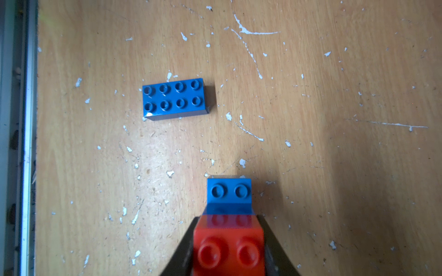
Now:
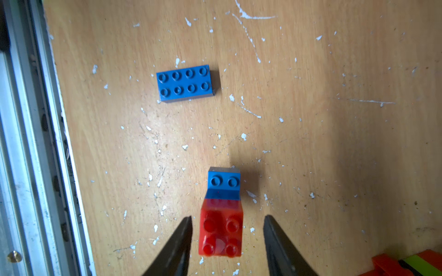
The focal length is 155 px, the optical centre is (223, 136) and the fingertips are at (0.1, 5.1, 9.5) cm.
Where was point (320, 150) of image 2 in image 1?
[338, 183]
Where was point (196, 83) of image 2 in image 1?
[186, 98]
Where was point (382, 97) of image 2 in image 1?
[410, 119]
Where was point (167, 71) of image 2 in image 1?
[154, 84]
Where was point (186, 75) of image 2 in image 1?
[176, 88]
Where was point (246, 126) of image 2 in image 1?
[245, 150]
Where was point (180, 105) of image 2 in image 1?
[168, 124]
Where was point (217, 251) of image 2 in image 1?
out of view
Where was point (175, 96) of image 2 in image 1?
[162, 112]
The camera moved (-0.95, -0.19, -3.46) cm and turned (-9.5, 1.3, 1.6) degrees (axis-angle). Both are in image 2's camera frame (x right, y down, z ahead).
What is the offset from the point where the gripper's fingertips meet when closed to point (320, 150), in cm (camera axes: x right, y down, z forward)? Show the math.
In image 1: (338, 183)
Lens distortion: small, but non-square pixels can throw off triangulation
Depth ~ 20.1 cm
Right of the camera ~ 12.5 cm
Down from the camera ~ 1.6 cm
Offset = (right, down, depth) - fingertips = (12.5, 1.6, 20.1) - (0.1, 5.1, 9.5) = (12.4, -3.5, 10.6) cm
Between the fingers? no
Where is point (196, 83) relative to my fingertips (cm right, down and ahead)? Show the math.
In image 1: (186, 98)
Lens distortion: small
Corrected for the turn = (186, 98) rotated by (9.5, -1.3, -1.6) degrees = (179, 70)
Parallax in x = 179 - 196 = -17 px
Pixels from centre = 179 - 223 = -44 px
Depth = (focal length * move right - pixels from centre * move ahead) / parallax = (155 * (-0.95) - (-44) * (-3.46)) / (-17) = (-147.25 - 152.24) / (-17) = -299.49 / (-17) = 17.6 cm
Right of the camera ~ -3.1 cm
Down from the camera ~ -5.6 cm
Offset = (right, down, depth) - fingertips = (-3.1, -5.6, 17.6) - (0.1, 5.1, 9.5) = (-3.2, -10.7, 8.1) cm
Between the fingers? no
